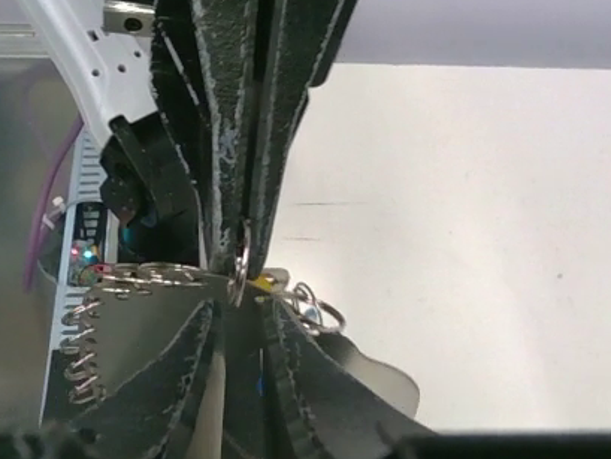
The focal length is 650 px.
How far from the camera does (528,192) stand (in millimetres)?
657

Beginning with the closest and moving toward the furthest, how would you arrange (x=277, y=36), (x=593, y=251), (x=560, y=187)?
(x=277, y=36)
(x=593, y=251)
(x=560, y=187)

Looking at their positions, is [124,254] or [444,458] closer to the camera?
[444,458]

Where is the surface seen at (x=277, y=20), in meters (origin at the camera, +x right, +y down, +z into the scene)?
(-0.007, -0.052, 0.160)

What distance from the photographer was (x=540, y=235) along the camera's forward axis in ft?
2.047

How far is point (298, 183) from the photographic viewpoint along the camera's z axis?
2.054 feet

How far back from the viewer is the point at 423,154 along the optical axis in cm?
67.1

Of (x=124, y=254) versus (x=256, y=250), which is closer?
(x=256, y=250)

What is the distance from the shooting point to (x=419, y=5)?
29.86 inches

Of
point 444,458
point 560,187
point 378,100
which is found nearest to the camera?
point 444,458

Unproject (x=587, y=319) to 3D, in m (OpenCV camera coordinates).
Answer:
(0.240, 0.077, 0.572)

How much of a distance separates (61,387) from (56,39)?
0.829ft

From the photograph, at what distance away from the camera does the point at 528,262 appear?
602mm

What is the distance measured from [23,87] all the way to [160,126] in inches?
11.32

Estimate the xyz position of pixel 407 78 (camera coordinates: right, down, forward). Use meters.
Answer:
(0.114, -0.172, 0.747)

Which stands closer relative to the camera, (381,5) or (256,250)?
(256,250)

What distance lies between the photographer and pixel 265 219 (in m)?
0.169

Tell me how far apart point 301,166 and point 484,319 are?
0.223 metres

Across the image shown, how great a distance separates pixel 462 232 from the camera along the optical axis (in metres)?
0.613

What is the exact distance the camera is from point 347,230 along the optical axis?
0.597 metres

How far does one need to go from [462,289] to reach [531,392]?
3.97 inches

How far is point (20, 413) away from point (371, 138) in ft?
1.386

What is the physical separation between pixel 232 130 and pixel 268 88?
14 millimetres
